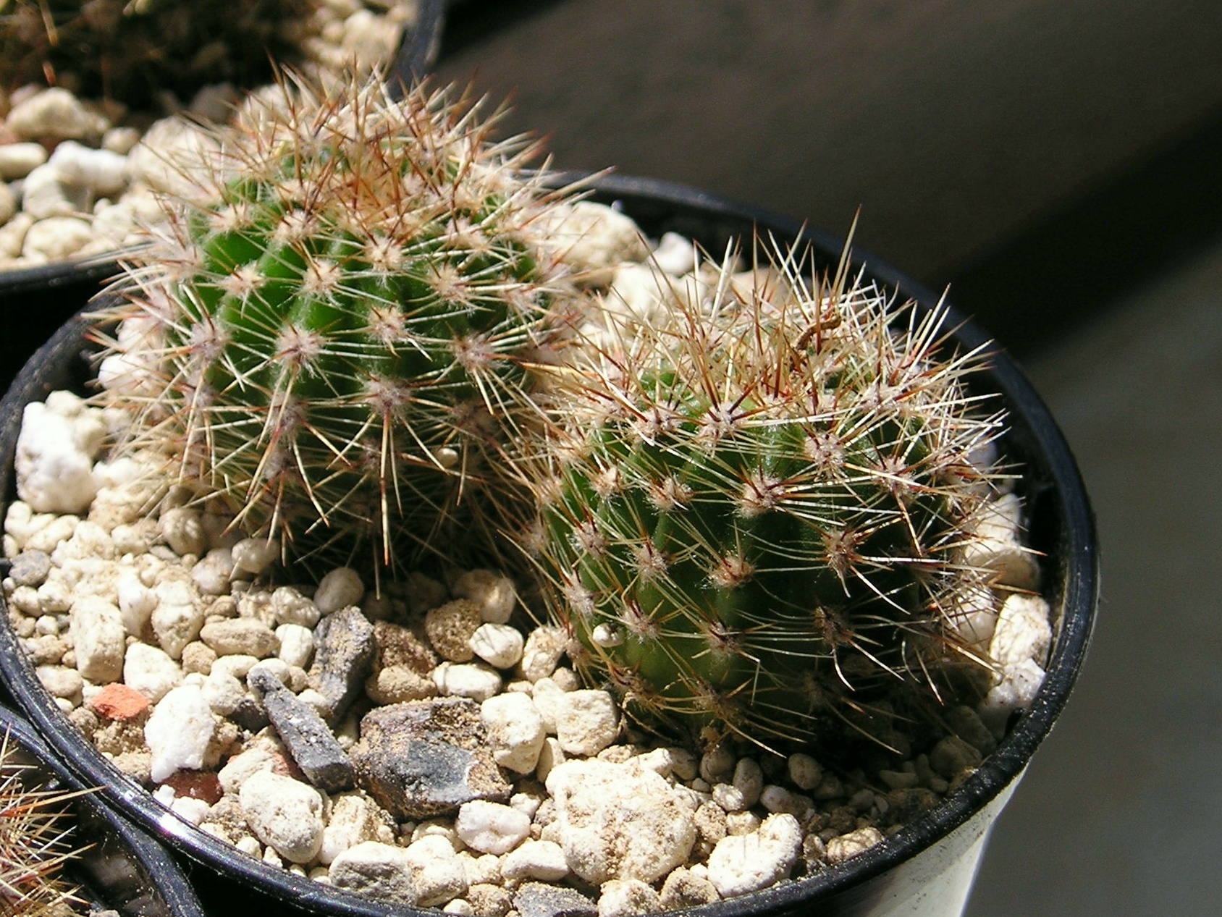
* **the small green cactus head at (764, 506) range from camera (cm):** 16.1
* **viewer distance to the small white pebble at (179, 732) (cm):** 17.5
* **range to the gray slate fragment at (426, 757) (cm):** 17.6
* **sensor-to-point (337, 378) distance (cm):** 17.7
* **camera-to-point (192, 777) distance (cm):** 17.5
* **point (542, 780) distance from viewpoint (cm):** 18.0
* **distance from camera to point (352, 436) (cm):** 17.9
